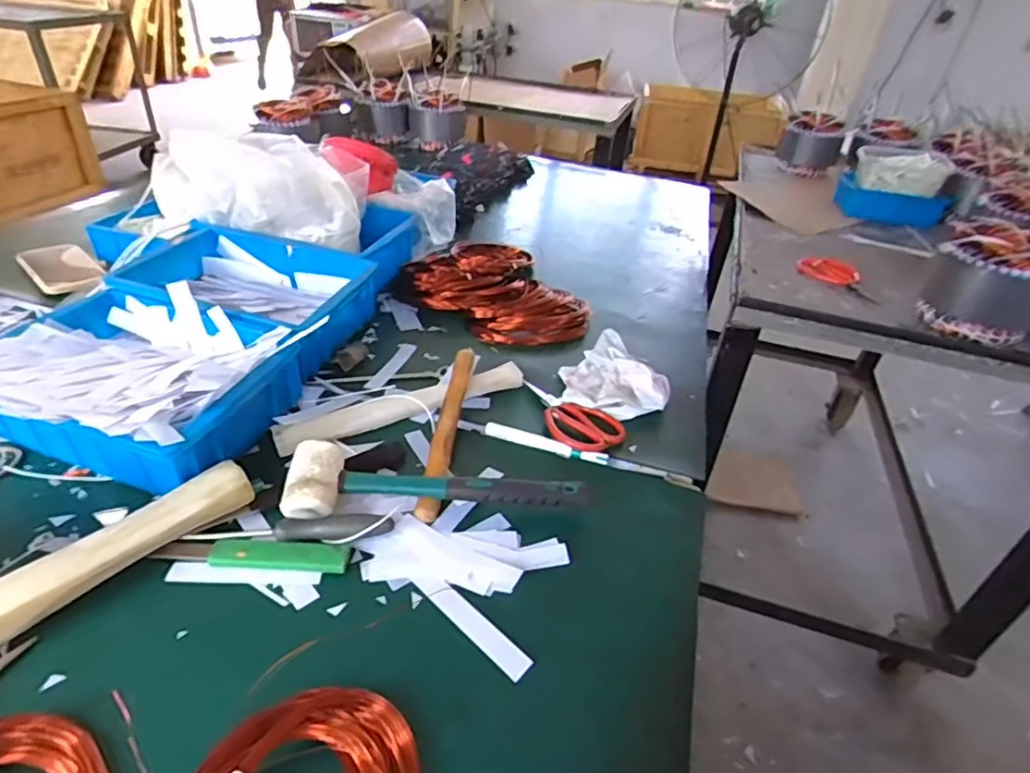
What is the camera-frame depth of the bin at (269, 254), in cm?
79.9
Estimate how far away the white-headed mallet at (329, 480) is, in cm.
56.7
